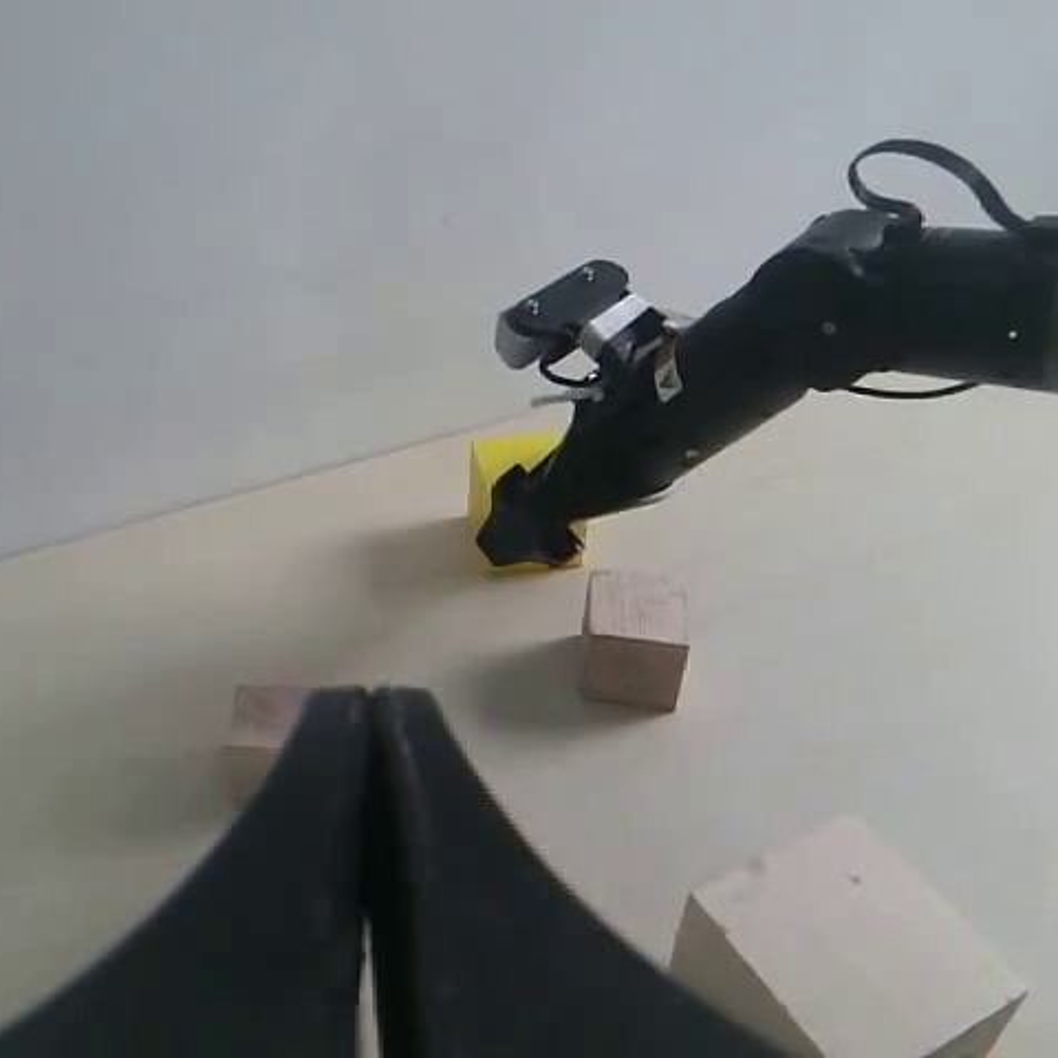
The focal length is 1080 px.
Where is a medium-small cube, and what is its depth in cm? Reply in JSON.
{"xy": [640, 638], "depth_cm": 54.3}
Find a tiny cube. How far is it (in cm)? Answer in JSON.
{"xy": [261, 728], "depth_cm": 51.1}
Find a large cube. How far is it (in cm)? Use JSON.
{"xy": [845, 962], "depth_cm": 37.4}
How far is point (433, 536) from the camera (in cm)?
68.6
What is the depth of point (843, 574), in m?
0.650
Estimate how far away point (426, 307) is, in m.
0.709
